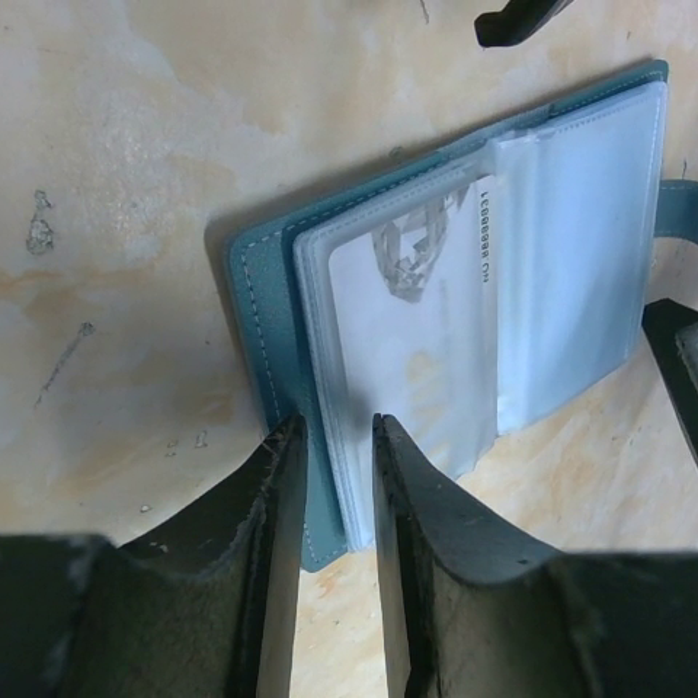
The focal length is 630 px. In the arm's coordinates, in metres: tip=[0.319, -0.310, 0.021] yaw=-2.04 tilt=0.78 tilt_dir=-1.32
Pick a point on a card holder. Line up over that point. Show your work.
Card holder: pixel (439, 291)
Spot straight below the gripper: (329, 426)
Offset right in the picture ≈ 0.035 m
Offset up in the picture ≈ 0.028 m
Picture right, in the arm's axes = (cos(yaw), sin(yaw)) = (cos(-2.04), sin(-2.04)) = (-0.452, -0.892)
Picture up, in the arm's axes = (-sin(yaw), cos(yaw)) = (0.892, -0.452)
Move = offset right × picture right + offset up × picture up = 0.035 × (-0.452, -0.892) + 0.028 × (0.892, -0.452) = (0.009, -0.044) m
Goal = tip + move = (0.319, -0.310) + (0.009, -0.044) = (0.328, -0.354) m
Distance to move = √(0.009² + (-0.044)²) = 0.045 m
Lined up before the move (within 0.02 m)? 0.045 ≥ 0.02, so no
